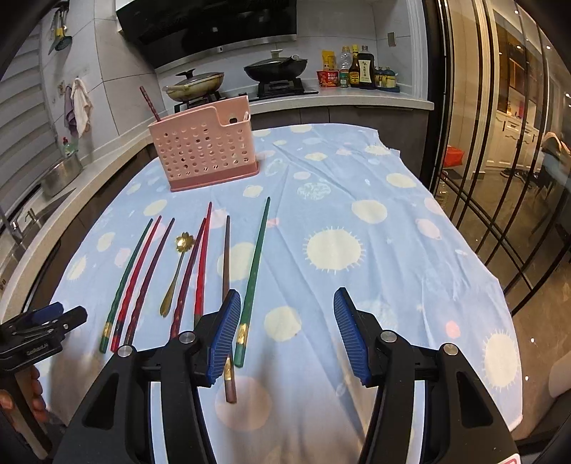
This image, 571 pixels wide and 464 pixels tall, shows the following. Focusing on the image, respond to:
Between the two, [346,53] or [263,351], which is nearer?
[263,351]

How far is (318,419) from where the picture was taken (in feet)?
0.397

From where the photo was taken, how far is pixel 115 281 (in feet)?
0.784

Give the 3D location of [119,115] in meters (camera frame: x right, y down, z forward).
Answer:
(-0.784, -0.586, 0.687)

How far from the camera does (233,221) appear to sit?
29.7 centimetres

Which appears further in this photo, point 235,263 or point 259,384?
point 235,263

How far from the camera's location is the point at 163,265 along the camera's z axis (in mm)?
251

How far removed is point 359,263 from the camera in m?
0.224

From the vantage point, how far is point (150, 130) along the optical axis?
0.303 m

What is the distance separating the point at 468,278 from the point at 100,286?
0.482m

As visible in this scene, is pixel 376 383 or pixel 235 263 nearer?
pixel 376 383

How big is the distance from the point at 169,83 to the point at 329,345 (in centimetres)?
159.7

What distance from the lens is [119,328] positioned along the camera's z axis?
18.4 cm

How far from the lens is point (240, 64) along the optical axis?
3.298 feet

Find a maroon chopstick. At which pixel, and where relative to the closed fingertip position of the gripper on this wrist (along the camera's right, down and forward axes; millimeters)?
[150,104], offset (-277, -311, 190)

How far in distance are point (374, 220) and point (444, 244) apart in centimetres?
9.9

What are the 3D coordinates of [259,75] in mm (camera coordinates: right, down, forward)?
(-130, -789, 844)

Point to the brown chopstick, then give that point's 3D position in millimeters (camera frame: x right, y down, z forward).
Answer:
(225, 257), at (-71, 20, 250)

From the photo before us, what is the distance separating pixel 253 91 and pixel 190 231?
4.031 feet
